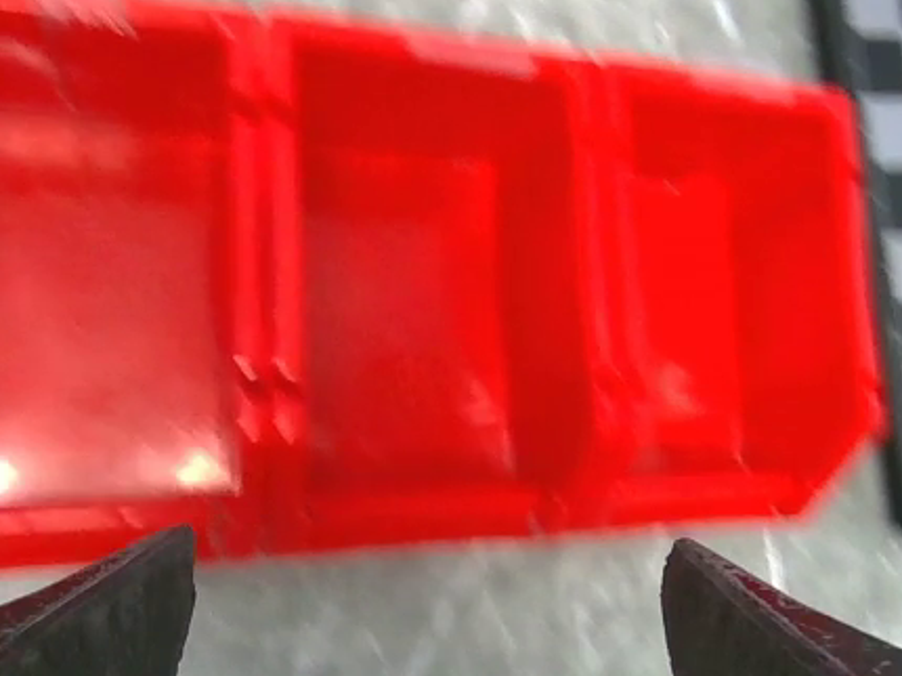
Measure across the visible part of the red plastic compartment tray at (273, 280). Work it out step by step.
True size ≈ 17.7 cm
Edge pixels: (347, 22), (347, 546)
Apparent size = 546 − 22 = 524 px
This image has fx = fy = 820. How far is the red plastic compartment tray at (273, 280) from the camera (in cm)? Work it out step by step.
Depth = focal length × true size / apparent size = 820 × 17.7 / 524 = 27.7 cm
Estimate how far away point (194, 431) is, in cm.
32.1
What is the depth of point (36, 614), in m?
0.101
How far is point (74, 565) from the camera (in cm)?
27.5
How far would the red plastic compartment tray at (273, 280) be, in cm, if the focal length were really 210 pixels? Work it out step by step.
Depth = focal length × true size / apparent size = 210 × 17.7 / 524 = 7.1 cm
